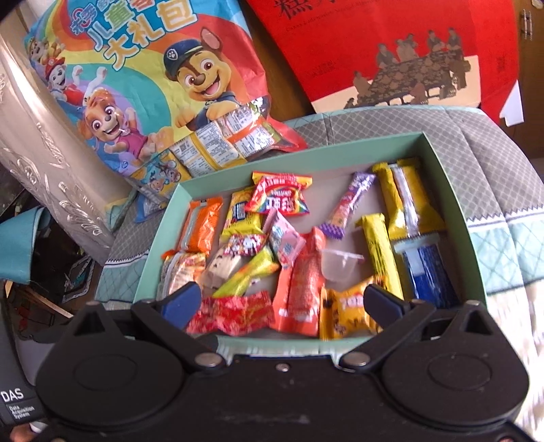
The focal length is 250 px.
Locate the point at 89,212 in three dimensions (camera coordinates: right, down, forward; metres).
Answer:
(-0.491, -0.030, 0.512)

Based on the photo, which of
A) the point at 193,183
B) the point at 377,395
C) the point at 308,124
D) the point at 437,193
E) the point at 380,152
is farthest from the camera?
the point at 308,124

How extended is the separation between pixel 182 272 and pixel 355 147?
267 mm

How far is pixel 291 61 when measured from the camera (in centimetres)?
34.2

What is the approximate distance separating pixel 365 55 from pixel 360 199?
24.6 cm

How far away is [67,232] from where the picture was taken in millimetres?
505

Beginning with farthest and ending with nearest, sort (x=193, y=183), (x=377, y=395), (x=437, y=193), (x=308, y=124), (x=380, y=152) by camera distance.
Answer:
1. (x=308, y=124)
2. (x=193, y=183)
3. (x=380, y=152)
4. (x=437, y=193)
5. (x=377, y=395)

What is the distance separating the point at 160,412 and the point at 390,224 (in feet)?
0.89

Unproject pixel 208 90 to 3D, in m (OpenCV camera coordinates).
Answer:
(-0.115, -0.212, 0.350)

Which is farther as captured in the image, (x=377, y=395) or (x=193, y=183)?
(x=193, y=183)

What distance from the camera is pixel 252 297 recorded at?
269 millimetres

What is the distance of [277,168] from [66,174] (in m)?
0.52

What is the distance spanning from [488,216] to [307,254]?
0.23m

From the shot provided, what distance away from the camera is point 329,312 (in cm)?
23.1

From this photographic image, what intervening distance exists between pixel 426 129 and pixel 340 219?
0.23m

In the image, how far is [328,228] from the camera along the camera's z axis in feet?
0.95

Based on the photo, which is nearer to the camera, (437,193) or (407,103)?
(437,193)

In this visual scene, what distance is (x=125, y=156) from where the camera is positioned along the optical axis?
1.270 ft

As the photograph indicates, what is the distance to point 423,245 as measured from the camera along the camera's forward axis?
234mm

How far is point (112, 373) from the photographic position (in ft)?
0.14

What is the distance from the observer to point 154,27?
0.25 meters

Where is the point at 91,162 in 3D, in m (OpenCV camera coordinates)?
(-0.474, -0.153, 0.488)

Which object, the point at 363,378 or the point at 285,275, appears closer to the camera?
the point at 363,378
